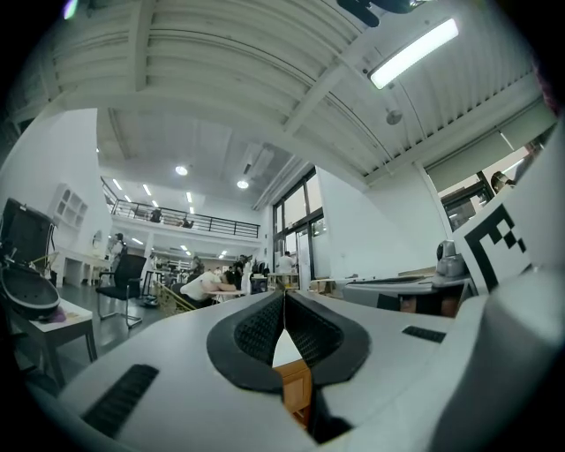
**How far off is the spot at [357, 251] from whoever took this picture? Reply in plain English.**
The spot at [357, 251] sits about 2.41 metres away.

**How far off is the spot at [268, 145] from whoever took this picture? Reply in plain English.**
Depth: 4.37 metres.

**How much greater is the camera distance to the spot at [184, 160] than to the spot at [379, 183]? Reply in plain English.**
That's about 2.38 metres.

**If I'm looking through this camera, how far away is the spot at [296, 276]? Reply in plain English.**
2.84 metres or so.

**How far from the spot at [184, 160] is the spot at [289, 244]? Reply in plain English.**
roughly 5.71 metres

